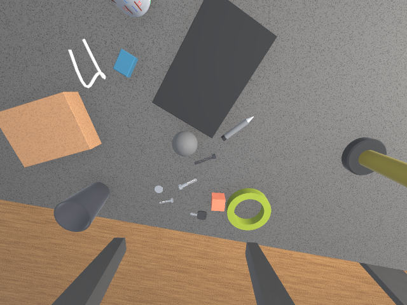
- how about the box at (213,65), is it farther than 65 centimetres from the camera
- No
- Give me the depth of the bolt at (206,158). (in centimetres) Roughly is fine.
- About 45 centimetres
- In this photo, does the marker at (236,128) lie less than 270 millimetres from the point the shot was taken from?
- No
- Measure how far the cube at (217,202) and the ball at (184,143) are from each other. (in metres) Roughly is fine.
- About 0.17 metres
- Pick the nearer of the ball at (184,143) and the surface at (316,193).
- The ball at (184,143)
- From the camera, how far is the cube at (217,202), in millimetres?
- About 461 millimetres
